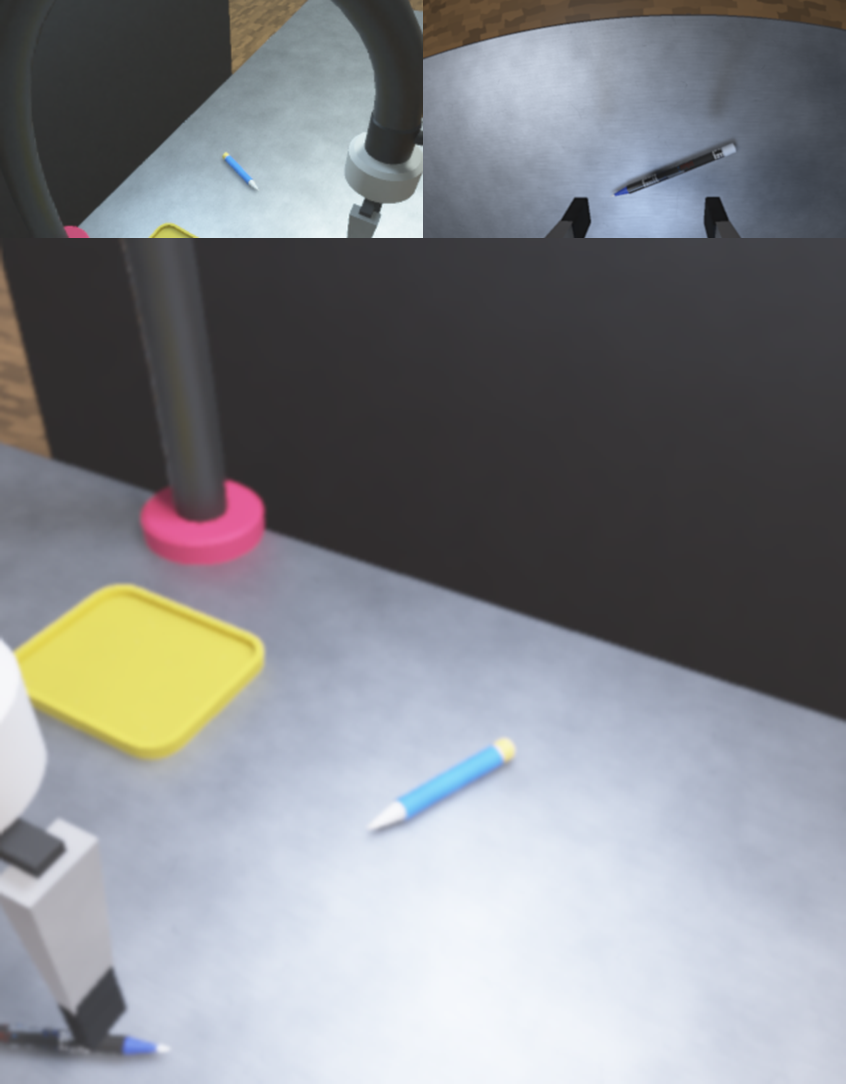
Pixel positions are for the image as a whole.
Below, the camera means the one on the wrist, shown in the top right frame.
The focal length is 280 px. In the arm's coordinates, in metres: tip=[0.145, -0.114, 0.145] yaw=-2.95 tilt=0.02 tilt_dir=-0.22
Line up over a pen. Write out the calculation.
Pen: pixel (678, 170)
Spot straight below the gripper: (651, 168)
Error right in the image ≈ 0.022 m
Error up in the image ≈ 0.002 m
Image right, in the arm's axes = (cos(yaw), sin(yaw)) = (cos(-2.95), sin(-2.95)) = (-0.982, -0.190)
Image up, in the arm's axes = (-sin(yaw), cos(yaw)) = (0.190, -0.982)
Move = error right · image right + error up · image up = 0.022 · (-0.982, -0.190) + 0.002 · (0.190, -0.982) = (-0.021, -0.006) m
Goal = tip + move = (0.145, -0.114) + (-0.021, -0.006) = (0.124, -0.120) m
Length of the move = √((-0.021)² + (-0.006)²) = 0.022 m
Lined up before moving (within 0.02 m)? 0.022 ≥ 0.02, so no
